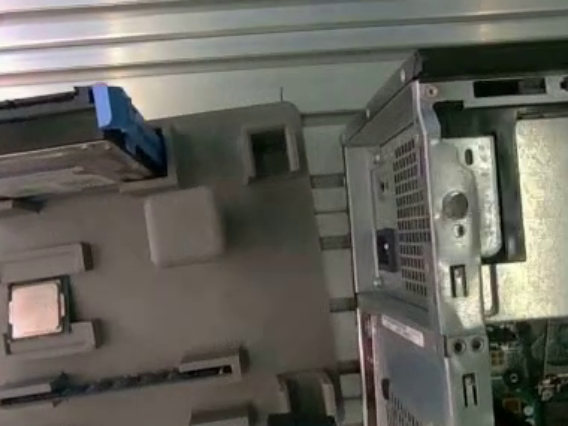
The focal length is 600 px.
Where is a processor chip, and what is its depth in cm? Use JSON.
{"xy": [35, 304], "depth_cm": 35.6}
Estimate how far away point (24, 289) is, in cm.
35.9
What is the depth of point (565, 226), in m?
0.222
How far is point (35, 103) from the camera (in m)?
0.224
